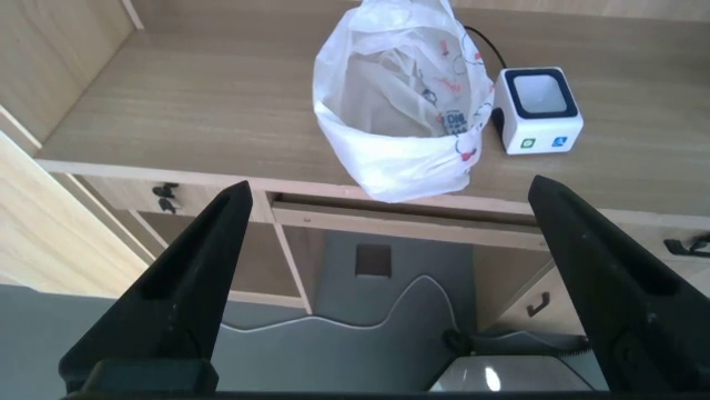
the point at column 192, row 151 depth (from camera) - 49.5 centimetres
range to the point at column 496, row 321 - 89.0 centimetres
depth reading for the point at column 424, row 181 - 41.1 centimetres
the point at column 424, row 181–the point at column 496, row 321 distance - 62.5 centimetres
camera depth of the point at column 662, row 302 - 7.9 centimetres
